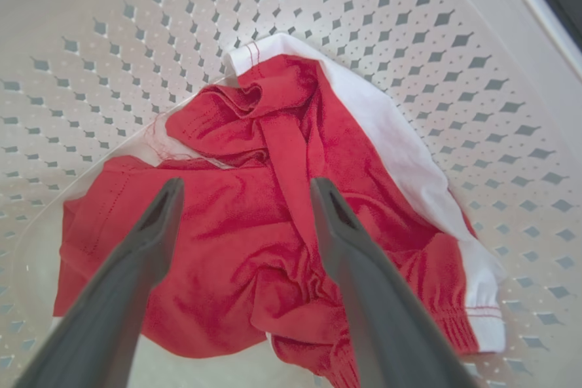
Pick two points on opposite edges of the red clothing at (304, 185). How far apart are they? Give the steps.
True size ~ 16.0 cm
Opposite edges: (267, 335), (336, 62)
Size in pixels = sqrt((336 - 267)**2 + (335 - 62)**2) = 282 px
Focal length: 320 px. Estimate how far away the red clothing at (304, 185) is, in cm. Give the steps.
Distance = focal length * true size / size in pixels = 320 * 16.0 / 282 = 18.2 cm
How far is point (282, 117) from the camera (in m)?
0.20
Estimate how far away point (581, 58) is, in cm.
11.1
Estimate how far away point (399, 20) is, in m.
0.15
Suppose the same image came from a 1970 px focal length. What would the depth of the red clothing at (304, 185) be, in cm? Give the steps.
Distance = focal length * true size / size in pixels = 1970 * 16.0 / 282 = 111.8 cm
